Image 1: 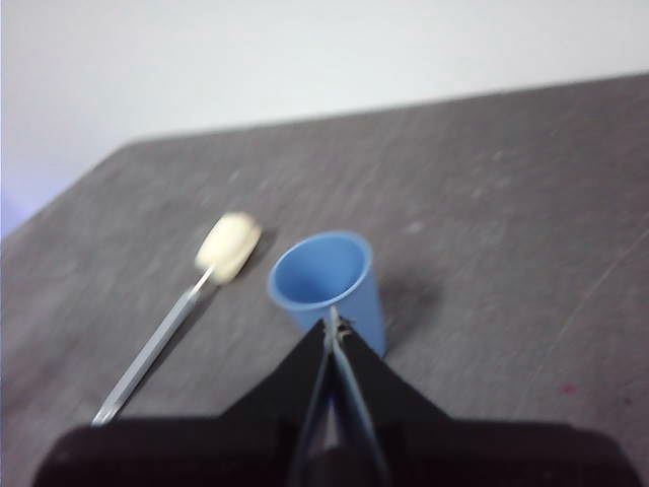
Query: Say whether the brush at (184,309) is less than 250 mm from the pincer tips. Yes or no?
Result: no
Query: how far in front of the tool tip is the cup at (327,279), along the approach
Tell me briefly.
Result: About 248 mm along the axis.
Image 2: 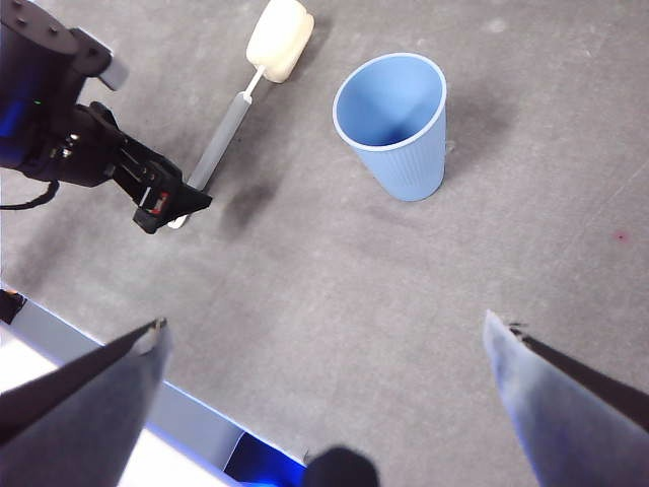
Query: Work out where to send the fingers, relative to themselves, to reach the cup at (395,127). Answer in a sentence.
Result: Shift 56 mm right, 21 mm up and 295 mm forward.
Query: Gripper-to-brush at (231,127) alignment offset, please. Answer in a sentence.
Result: That's 110 mm left and 8 mm up.
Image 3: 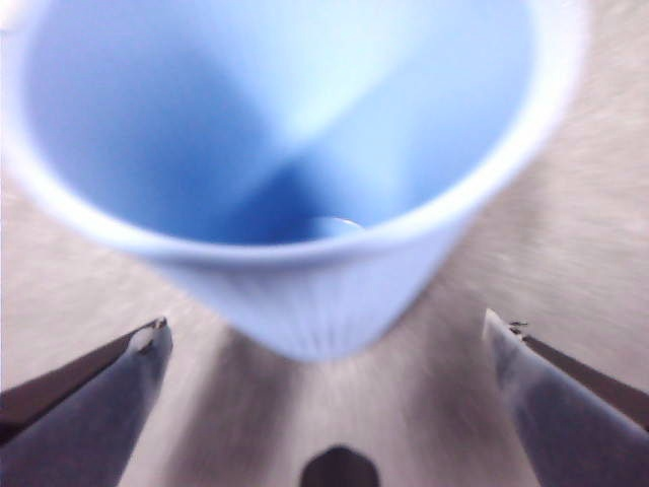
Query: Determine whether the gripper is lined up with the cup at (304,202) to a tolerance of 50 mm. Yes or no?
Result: yes
